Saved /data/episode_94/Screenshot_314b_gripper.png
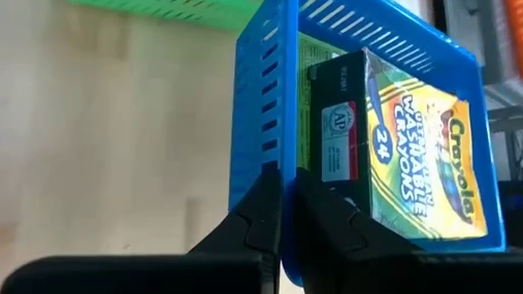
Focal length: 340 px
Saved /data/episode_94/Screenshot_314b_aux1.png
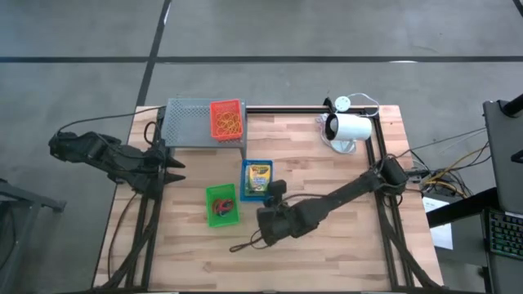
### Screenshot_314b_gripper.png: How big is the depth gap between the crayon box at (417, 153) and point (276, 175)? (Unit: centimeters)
5.0

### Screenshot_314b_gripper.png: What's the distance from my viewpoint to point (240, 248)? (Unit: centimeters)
6.1

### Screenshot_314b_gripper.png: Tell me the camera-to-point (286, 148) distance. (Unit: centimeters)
10.1

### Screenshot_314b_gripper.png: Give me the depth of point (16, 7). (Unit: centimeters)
16.7

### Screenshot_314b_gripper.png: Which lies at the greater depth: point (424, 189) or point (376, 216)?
point (424, 189)

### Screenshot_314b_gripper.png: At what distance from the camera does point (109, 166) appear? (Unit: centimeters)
19.0

